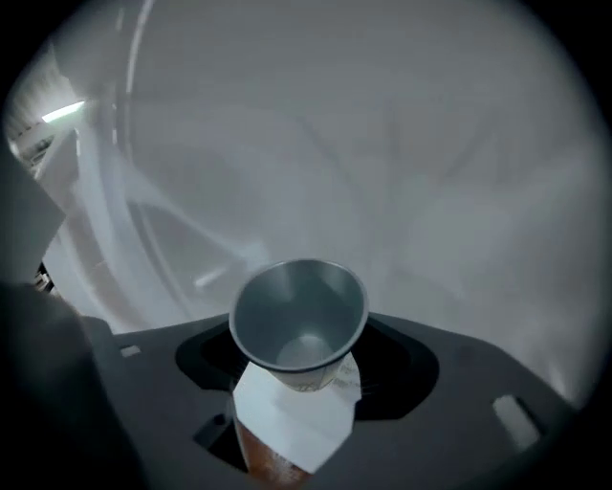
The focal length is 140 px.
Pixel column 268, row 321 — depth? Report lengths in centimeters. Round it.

9 cm.

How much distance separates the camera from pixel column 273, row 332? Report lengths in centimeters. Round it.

9 cm.

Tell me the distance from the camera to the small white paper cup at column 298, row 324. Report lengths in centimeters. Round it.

10 cm.

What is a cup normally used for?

Holding drinks

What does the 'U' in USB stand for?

Universal

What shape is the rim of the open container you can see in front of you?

The rim is round.

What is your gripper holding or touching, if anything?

It seems to be holding a grey cup, which sits right at the gripper.

